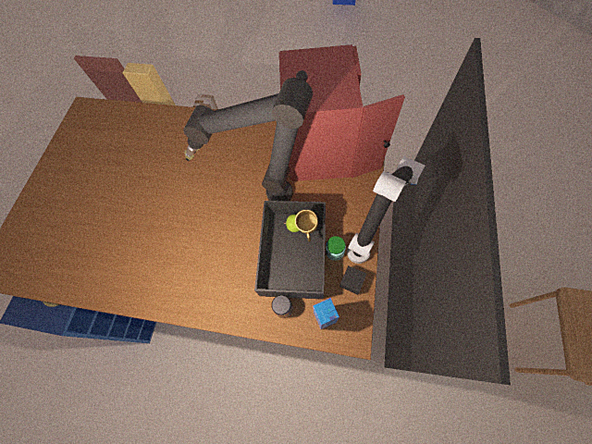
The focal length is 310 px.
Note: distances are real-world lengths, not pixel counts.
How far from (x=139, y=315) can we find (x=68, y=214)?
64.9 centimetres

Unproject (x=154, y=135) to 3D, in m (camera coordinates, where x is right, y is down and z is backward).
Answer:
(-0.752, -0.458, -1.660)

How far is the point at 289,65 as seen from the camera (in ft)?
3.862

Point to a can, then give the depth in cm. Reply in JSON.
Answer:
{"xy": [282, 306], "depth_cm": 115.8}

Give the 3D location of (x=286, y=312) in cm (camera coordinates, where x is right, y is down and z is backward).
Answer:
(-3.6, 33.1, -115.0)

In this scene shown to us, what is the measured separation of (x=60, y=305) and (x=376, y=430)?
1.765 metres

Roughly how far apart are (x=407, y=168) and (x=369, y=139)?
264mm

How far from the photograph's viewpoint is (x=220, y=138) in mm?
1626

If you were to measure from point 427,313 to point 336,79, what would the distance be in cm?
96.9

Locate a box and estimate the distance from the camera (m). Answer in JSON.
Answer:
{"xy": [326, 314], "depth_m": 1.063}

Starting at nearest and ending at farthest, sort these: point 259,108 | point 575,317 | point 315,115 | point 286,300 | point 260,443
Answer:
1. point 259,108
2. point 315,115
3. point 286,300
4. point 575,317
5. point 260,443

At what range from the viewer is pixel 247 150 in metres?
1.585

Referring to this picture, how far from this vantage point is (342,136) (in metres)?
1.209

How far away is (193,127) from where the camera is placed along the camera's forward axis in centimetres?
109.4

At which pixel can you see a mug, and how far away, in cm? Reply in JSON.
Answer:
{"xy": [306, 222], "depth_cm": 132.0}

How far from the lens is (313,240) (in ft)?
4.490

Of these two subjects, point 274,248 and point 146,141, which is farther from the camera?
point 146,141

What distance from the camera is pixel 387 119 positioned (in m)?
1.165

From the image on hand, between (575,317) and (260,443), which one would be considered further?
(260,443)

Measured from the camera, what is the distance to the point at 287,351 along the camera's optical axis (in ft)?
6.534

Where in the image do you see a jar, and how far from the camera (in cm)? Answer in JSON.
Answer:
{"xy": [335, 248], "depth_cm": 125.0}
